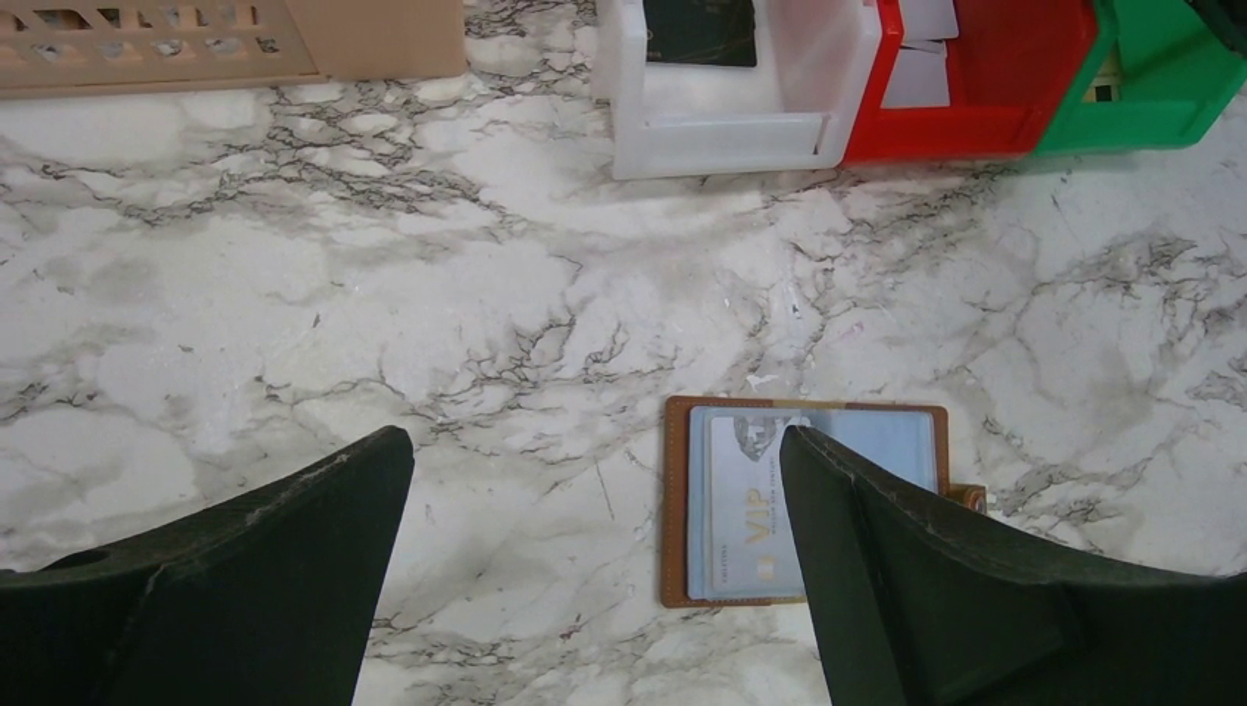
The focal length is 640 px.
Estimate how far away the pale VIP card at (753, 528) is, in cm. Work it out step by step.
Physical size: about 9.1 cm
Endpoints: (751, 594), (759, 410)
Apparent size = sqrt((759 - 751)^2 + (594 - 410)^2) = 184 px
Depth = focal length * physical size / apparent size = 640 * 9.1 / 184 = 31.7 cm
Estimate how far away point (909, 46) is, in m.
0.37
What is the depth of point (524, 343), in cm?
31.3
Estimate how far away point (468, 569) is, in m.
0.30
